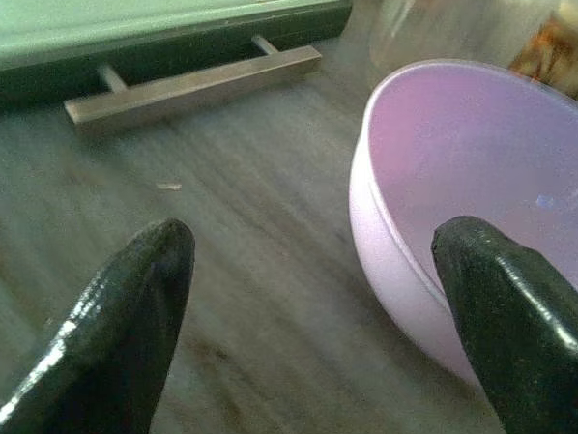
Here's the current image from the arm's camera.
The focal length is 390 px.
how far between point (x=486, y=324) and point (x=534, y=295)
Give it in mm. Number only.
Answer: 15
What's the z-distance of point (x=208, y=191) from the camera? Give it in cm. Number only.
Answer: 16.6
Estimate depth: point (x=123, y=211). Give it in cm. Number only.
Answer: 14.9
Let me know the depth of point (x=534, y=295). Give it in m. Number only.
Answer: 0.065
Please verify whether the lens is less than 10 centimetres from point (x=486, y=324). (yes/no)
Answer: yes
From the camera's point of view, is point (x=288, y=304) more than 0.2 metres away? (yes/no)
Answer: no
